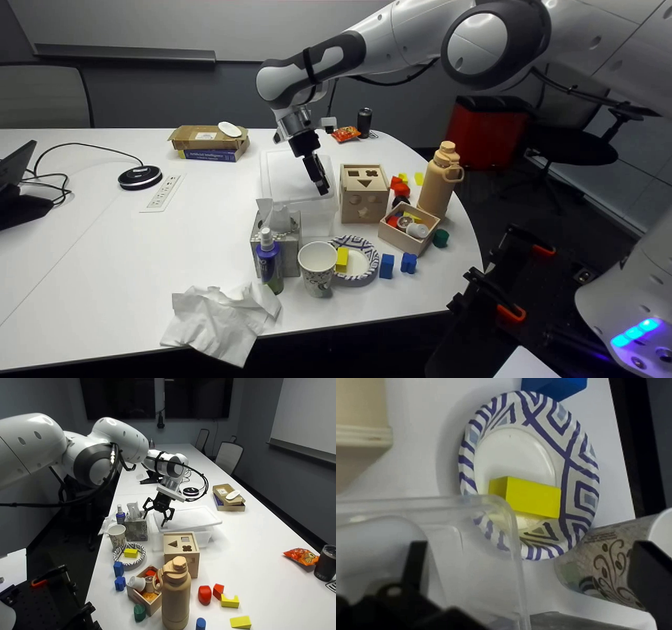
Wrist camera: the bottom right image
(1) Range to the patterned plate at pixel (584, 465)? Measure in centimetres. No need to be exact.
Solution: 37
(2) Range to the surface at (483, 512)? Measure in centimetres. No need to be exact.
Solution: 22
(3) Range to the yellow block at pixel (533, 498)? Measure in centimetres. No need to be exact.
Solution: 33
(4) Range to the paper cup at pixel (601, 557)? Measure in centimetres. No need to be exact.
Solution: 32
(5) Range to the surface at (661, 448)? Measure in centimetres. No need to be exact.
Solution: 163
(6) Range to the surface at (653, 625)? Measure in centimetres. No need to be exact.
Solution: 44
